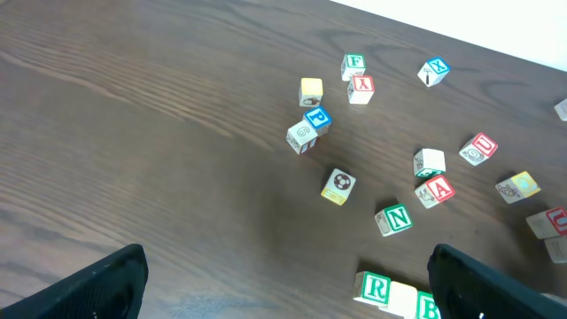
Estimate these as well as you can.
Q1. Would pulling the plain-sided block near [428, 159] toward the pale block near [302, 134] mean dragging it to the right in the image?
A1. no

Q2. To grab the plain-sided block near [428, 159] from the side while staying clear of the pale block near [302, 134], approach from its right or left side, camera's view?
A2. right

